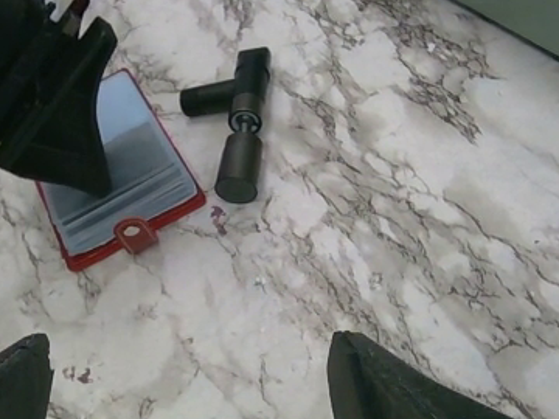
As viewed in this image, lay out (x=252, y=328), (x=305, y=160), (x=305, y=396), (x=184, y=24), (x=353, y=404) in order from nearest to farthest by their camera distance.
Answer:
(x=353, y=404)
(x=305, y=396)
(x=252, y=328)
(x=305, y=160)
(x=184, y=24)

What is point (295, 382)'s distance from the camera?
1.097ft

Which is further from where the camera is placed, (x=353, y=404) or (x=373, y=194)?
(x=373, y=194)

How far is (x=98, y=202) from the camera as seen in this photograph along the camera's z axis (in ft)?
1.305

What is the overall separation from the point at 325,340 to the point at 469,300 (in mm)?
83

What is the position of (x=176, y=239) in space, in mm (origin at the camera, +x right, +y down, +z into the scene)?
(-69, 20, 400)

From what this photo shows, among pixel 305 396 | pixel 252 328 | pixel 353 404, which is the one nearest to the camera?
pixel 353 404

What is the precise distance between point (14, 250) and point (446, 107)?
314 millimetres

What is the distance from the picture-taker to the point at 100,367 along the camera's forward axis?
356mm

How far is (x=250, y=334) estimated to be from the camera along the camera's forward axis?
1.164ft

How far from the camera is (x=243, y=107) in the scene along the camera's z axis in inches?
16.34

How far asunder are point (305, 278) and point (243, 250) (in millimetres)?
45

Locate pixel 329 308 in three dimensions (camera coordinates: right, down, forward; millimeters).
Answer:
(29, 58, 357)

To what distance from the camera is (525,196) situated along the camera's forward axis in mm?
380

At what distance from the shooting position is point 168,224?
0.407 m

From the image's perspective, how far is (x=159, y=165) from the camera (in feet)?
1.337

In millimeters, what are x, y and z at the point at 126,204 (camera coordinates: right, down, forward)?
(-101, -4, 396)

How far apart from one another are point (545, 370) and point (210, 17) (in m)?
0.369

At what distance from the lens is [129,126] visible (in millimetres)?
446

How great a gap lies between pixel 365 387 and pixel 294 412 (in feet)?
0.715

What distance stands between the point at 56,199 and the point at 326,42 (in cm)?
23.3

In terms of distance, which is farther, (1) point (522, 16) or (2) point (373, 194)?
(1) point (522, 16)

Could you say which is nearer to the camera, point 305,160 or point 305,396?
point 305,396
